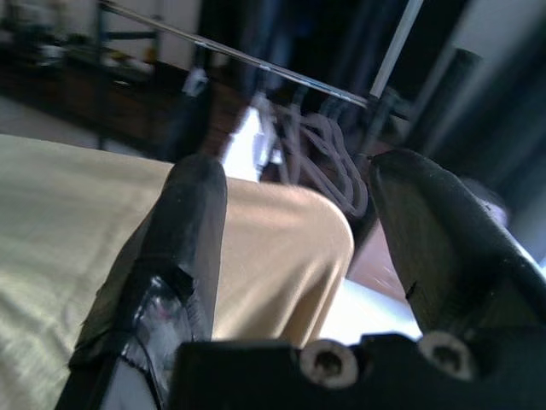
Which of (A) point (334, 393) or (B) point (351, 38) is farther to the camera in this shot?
(B) point (351, 38)

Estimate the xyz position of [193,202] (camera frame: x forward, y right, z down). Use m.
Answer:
(0.070, -0.016, 0.001)

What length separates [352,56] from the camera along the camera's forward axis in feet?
2.685

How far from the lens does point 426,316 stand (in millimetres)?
71

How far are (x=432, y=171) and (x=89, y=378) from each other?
7.9 centimetres

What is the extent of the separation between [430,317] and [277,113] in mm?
841

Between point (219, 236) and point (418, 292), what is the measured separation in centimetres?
4.6

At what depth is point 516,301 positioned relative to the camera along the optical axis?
0.063 meters

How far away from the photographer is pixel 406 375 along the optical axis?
0.157 ft

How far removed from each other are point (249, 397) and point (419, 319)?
1.76 inches

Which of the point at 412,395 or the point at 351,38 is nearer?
the point at 412,395

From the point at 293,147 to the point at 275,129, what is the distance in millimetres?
65

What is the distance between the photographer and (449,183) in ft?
0.235

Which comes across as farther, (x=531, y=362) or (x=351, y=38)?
(x=351, y=38)

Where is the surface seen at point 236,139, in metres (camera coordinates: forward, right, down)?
(0.809, -0.084, -0.140)

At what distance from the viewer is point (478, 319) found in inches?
2.60

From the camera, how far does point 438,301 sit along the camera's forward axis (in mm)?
68

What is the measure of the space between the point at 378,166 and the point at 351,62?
2.672 ft

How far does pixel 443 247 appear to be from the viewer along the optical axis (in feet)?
0.213

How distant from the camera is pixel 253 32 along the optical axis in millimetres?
843

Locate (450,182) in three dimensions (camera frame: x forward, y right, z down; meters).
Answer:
(0.072, 0.038, -0.004)
